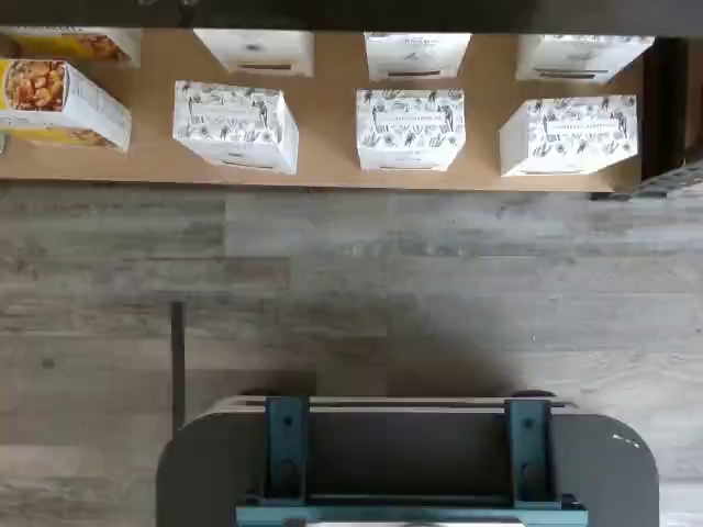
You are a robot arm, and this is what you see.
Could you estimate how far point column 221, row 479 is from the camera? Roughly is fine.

Roughly 0.68 meters.

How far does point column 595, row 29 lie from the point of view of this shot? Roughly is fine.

Around 0.34 meters.

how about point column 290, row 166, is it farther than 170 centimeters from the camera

No

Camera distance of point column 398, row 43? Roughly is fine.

Somewhere near 0.80 meters.

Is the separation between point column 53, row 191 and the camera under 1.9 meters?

Yes

